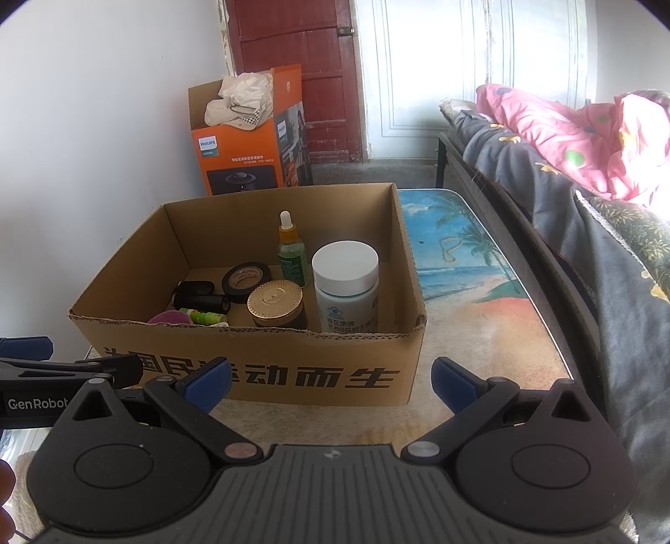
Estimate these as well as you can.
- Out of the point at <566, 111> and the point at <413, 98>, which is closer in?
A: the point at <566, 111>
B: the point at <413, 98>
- A
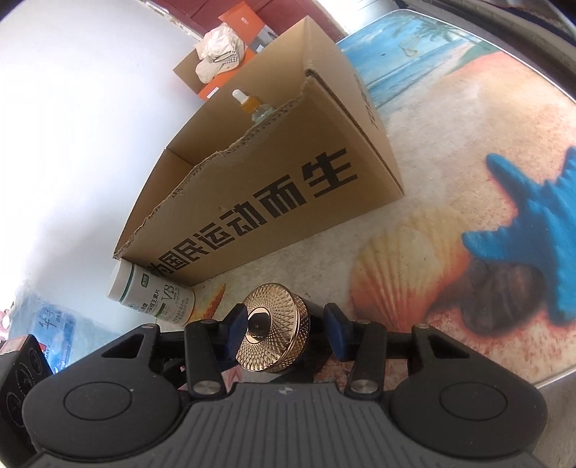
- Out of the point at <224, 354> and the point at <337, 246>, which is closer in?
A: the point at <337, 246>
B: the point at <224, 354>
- B
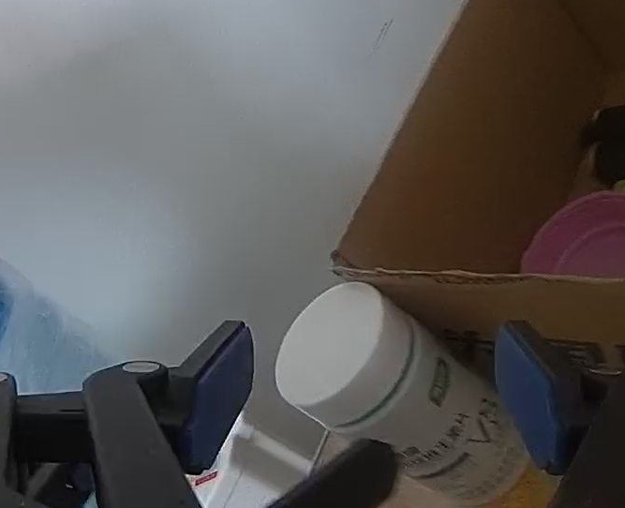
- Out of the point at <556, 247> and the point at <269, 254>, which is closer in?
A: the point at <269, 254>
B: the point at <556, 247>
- B
